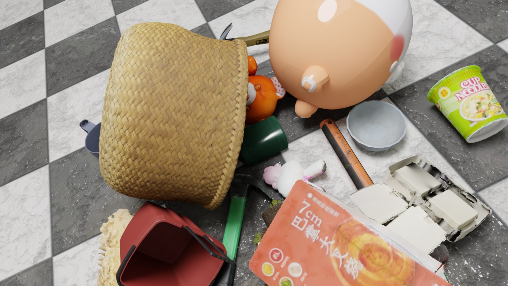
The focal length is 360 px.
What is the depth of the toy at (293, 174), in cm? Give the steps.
Edges: (263, 178), (326, 168)
True size ≈ 11.9 cm
Size in pixels = √((326 − 263)² + (178 − 168)²) = 64 px
Depth = focal length × true size ÷ size in pixels = 360 × 11.9 ÷ 64 = 66.9 cm
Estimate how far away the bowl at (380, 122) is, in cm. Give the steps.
Edges: (346, 125), (406, 125)
True size ≈ 11.2 cm
Size in pixels = 406 − 346 = 60 px
Depth = focal length × true size ÷ size in pixels = 360 × 11.2 ÷ 60 = 67.2 cm
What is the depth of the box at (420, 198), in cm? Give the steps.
Edges: (389, 166), (473, 230)
True size ≈ 16.2 cm
Size in pixels = √((473 − 389)² + (230 − 166)²) = 106 px
Depth = focal length × true size ÷ size in pixels = 360 × 16.2 ÷ 106 = 55.0 cm
